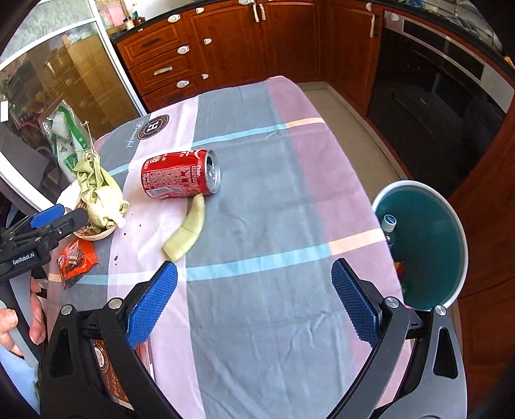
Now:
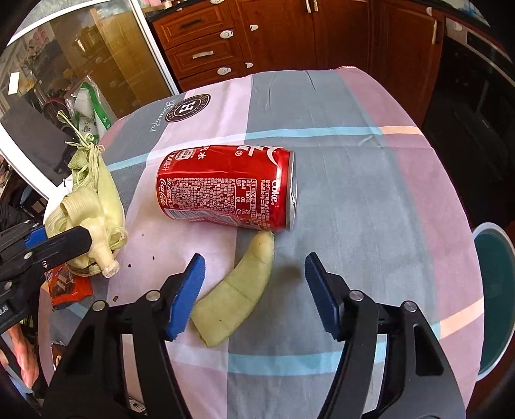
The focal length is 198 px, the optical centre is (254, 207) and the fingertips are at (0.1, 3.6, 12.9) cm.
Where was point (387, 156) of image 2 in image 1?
[284, 143]
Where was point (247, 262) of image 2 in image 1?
[192, 213]
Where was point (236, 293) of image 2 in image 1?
[187, 231]
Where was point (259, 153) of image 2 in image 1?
[190, 154]
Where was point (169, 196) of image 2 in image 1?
[148, 182]
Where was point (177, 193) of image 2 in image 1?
[152, 180]
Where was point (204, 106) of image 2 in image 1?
[165, 125]
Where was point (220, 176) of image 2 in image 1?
[173, 167]
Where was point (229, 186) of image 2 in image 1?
[177, 172]
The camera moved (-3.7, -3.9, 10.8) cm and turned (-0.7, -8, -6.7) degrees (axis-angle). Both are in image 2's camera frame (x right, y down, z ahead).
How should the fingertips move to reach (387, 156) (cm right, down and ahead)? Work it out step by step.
Match in image 1: (284, 143)
Lens distortion: too large to triangulate
Depth ~ 16.0 cm
Right of the camera ~ 13.1 cm
Down from the camera ~ -5.0 cm
From the fingertips = (right, down, depth) - fingertips = (13.1, -5.0, 16.0) - (0.1, 3.6, 12.9) = (13.0, -8.6, 3.1) cm
Would closing now pinch that exact spot? no
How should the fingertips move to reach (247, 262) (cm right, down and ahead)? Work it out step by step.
Match in image 1: (192, 213)
Lens distortion: small
With the camera's turn undone = (192, 213) rotated by (0.7, 8, 6.7) degrees = (221, 205)
Parallax in y = 205 - 262 = -57 px
Pixels from centre = 205 - 207 = -2 px
Depth = (focal length * move down - pixels from centre * move ahead) / parallax = (198 * (-3.9) - (-2) * 10.8) / (-57) = (-772.2 - (-21.6)) / (-57) = -750.6 / (-57) = 13.2 cm
Right of the camera = (x - centre x) * depth / focal length = (247 - 254) * 13.2 / 198 = -0.5 cm
Down from the camera = (y - centre y) * depth / focal length = (262 - 207) * 13.2 / 198 = 3.7 cm
From the fingertips = (right, down, depth) - fingertips = (-0.5, 3.7, 13.2) - (0.1, 3.6, 12.9) = (-0.6, 0.1, 0.3) cm
Would closing now pinch that exact spot? yes
